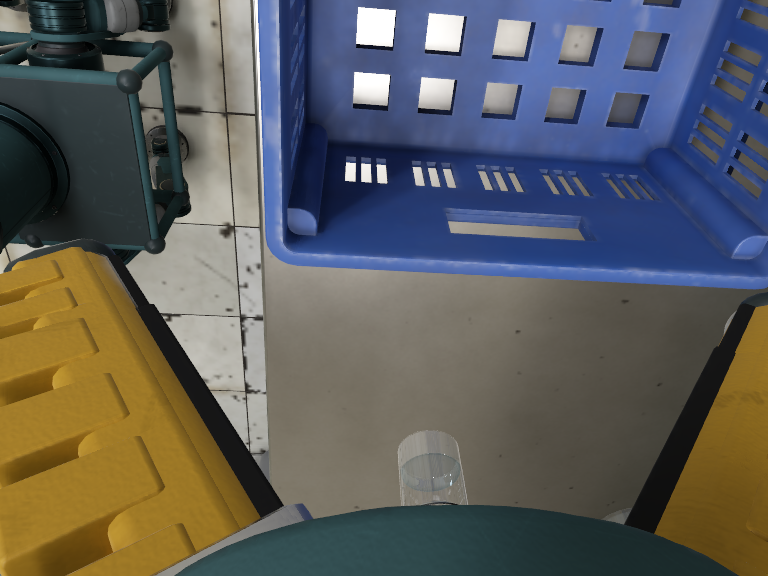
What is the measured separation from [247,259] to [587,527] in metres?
1.58

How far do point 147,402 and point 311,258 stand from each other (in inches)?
10.00

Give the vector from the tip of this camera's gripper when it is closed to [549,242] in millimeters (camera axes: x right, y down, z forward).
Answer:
(90, -36, 237)

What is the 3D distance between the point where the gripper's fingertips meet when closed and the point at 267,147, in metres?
0.20

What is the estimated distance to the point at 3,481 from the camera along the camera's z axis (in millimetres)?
66

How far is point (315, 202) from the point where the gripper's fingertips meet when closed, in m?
0.24

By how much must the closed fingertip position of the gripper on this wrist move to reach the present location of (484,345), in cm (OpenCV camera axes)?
(9.2, 4.8, 47.3)

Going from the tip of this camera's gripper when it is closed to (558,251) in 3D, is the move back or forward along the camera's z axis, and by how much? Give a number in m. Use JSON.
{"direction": "forward", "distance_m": 0.229}

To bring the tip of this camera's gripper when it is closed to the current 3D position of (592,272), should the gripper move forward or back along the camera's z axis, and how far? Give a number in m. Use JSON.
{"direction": "forward", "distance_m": 0.220}

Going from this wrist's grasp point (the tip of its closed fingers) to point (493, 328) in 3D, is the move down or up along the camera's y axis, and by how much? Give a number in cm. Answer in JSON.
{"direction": "down", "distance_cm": 3.1}

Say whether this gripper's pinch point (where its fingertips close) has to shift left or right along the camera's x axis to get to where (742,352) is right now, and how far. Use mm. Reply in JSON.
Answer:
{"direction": "right", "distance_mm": 49}

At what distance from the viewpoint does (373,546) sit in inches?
1.68

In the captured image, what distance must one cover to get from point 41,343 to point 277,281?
46.1 centimetres

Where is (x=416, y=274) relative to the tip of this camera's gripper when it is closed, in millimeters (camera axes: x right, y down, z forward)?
(21, -21, 422)

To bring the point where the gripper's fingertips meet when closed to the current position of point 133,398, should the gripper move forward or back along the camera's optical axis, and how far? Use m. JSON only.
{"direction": "back", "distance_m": 0.043}

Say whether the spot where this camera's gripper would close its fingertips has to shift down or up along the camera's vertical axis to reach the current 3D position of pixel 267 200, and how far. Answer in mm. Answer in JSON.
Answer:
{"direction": "up", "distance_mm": 53}

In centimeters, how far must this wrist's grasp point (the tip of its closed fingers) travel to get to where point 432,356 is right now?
48.5

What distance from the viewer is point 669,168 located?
43.4cm

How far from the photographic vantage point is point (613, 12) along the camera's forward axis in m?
0.41

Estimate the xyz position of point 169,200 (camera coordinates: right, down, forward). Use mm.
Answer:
(-402, -164, 1117)
